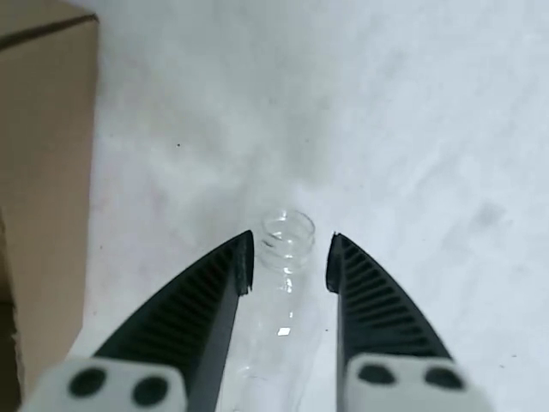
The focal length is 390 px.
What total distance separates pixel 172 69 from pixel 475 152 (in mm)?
104

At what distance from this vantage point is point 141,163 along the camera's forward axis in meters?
0.14

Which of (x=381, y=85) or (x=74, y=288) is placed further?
(x=74, y=288)

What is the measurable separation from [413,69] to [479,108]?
0.03 m

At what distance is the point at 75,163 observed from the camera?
0.13 m

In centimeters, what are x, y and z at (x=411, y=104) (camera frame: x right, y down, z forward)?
(4.1, -3.3, 12.4)

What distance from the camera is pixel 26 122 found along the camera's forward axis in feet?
0.31

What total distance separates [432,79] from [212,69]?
6.9 centimetres

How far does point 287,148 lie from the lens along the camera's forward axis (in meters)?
0.14

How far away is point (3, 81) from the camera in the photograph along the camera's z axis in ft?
0.26

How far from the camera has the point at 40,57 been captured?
0.302 ft

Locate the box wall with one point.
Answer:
(43, 130)

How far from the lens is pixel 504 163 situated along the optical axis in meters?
0.13

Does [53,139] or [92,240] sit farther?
[92,240]

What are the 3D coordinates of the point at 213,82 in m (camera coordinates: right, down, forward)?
(-0.023, -0.041, 0.127)

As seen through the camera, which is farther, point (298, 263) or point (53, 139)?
point (298, 263)

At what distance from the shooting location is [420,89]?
0.12 metres

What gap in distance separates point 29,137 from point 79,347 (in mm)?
138
